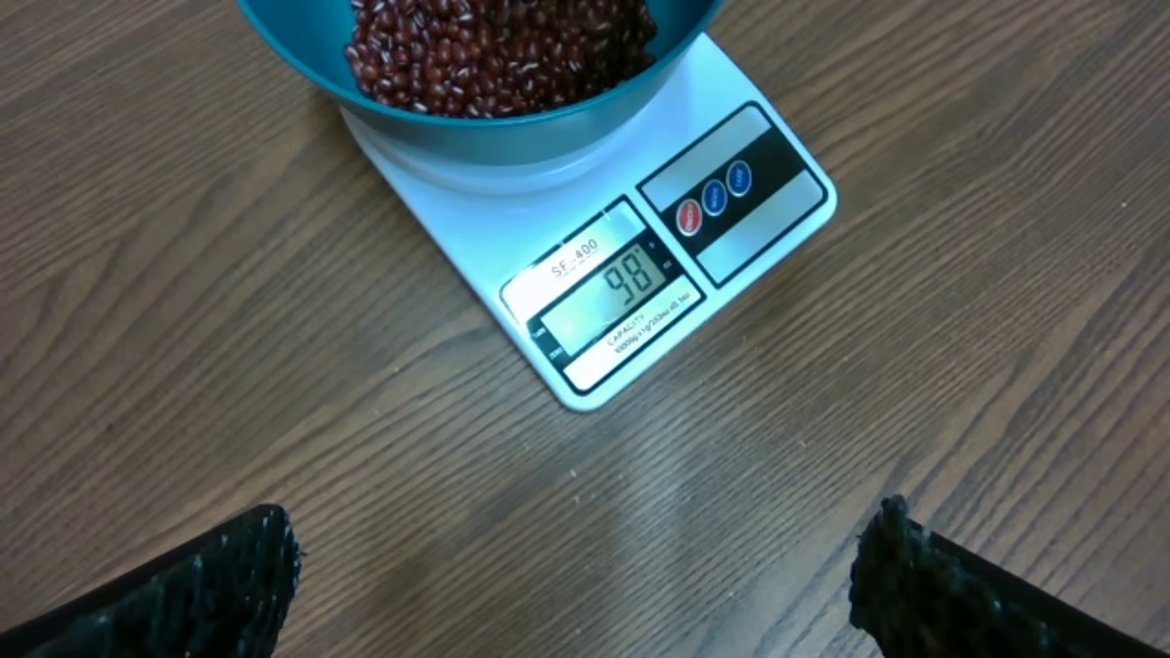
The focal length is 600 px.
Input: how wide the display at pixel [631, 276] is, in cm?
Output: Around 2.0 cm
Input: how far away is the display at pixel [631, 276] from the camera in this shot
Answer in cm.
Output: Around 24.7 cm
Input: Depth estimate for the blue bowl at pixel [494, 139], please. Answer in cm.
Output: Around 18.2 cm
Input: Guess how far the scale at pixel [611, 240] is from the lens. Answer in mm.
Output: Around 247 mm
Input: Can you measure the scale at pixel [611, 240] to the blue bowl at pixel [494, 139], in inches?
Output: Around 3.1 in
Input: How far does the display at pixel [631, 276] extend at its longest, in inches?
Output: Around 2.0 in
